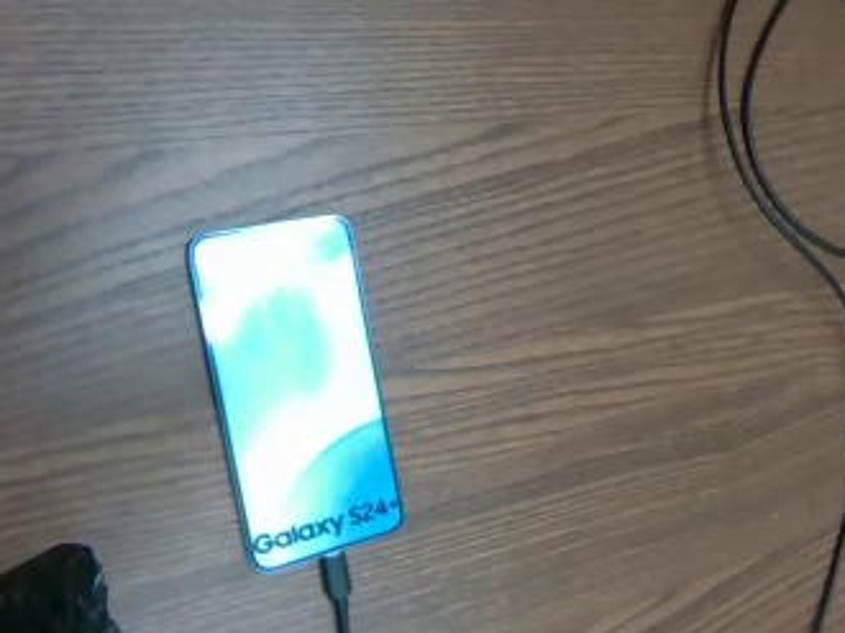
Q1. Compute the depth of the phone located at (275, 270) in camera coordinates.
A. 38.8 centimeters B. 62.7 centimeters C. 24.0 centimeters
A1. A. 38.8 centimeters

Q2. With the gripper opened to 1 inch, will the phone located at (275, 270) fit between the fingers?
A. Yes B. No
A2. B. No

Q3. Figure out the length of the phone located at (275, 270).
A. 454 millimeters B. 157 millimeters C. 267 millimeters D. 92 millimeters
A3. B. 157 millimeters

